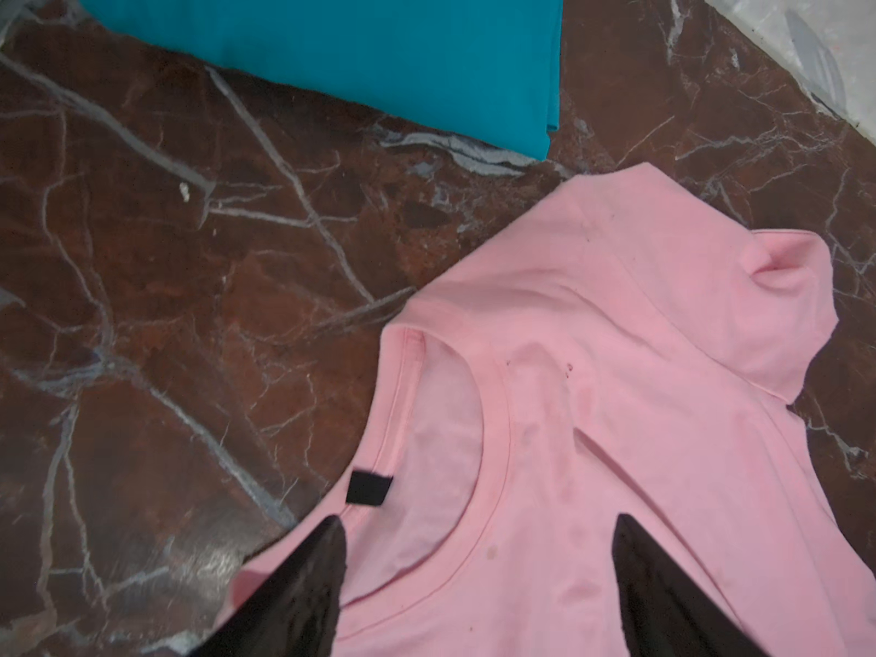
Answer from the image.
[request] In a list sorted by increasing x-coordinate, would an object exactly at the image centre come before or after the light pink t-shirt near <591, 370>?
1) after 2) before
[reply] 2
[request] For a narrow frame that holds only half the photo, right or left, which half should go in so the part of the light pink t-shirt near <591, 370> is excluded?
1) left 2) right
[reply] 1
